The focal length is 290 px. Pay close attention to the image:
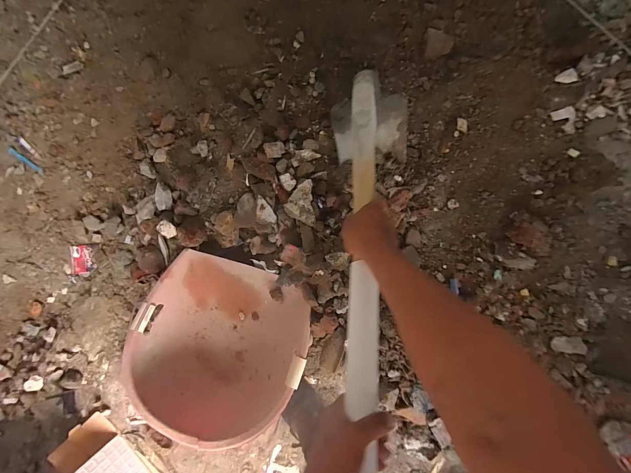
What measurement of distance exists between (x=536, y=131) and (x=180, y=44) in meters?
1.022

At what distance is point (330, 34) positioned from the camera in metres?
0.834

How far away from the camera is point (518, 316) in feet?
2.488

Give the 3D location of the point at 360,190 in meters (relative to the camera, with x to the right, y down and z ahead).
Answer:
(0.076, -0.078, 0.499)

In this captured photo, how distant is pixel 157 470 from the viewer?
2.855 feet

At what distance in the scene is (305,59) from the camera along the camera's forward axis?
2.789 ft

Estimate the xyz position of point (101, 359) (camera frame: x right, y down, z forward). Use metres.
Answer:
(-0.659, 0.379, 0.908)

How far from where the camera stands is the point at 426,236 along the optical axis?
0.787m

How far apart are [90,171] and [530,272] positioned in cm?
133.5

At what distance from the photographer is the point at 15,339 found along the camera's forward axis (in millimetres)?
982

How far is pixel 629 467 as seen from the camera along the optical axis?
0.676 m

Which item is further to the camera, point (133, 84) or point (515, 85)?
point (133, 84)

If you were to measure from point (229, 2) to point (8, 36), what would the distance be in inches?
30.41

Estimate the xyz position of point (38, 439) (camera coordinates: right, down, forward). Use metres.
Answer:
(-0.891, 0.654, 0.946)

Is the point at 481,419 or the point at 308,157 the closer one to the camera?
the point at 481,419

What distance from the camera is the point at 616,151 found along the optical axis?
71.5 cm

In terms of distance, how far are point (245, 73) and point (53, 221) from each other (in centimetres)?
79.9

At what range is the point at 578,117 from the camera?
72.3cm

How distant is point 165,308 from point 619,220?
3.878ft

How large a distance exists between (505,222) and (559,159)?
206 mm

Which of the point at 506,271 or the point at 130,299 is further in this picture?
the point at 130,299

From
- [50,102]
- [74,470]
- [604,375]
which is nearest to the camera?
[604,375]

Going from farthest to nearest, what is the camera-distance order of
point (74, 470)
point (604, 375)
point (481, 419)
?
point (74, 470), point (604, 375), point (481, 419)
